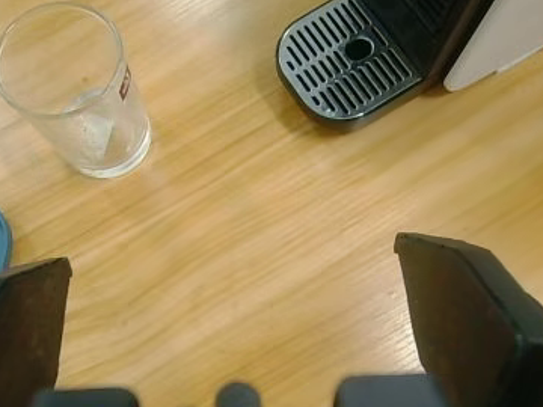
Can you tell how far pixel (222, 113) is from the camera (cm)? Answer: 33.9
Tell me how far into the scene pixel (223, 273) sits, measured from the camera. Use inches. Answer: 11.7
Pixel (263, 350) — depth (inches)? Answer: 11.0
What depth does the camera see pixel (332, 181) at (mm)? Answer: 323
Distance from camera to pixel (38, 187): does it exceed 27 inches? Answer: no
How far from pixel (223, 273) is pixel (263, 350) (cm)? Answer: 5.8
